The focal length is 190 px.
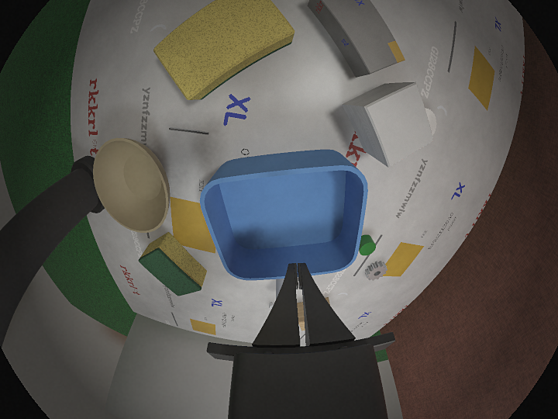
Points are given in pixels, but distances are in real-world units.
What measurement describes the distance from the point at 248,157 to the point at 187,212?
0.362ft

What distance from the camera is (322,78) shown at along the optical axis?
153 millimetres

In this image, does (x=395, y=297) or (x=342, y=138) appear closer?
(x=342, y=138)

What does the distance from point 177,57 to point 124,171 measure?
0.160 meters

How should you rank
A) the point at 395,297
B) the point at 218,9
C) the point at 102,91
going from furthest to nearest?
the point at 395,297 → the point at 102,91 → the point at 218,9

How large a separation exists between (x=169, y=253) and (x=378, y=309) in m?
0.456

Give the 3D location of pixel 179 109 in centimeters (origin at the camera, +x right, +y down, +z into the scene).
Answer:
(-10.4, -10.4, 16.4)

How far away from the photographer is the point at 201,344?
1.474 ft

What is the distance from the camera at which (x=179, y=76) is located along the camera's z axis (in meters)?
0.121

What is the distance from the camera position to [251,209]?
8.84 inches

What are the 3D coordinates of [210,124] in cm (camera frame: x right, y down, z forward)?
(-7.0, -8.6, 17.5)

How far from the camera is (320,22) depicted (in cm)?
12.1

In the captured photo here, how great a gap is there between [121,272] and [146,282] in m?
0.072

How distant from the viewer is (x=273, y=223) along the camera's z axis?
9.26 inches

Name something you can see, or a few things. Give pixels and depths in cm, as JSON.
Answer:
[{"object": "block", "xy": [390, 121], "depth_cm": 12.2}, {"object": "box", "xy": [358, 34], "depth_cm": 10.3}, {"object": "bin", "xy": [286, 212], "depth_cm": 22.8}, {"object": "bowl", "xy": [132, 185], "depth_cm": 20.2}, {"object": "cap", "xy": [366, 245], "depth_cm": 24.0}, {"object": "sponge", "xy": [222, 43], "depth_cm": 10.9}]

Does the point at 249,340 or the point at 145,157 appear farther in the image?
the point at 249,340

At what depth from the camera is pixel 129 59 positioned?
4.84 inches

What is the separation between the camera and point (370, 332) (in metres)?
0.463
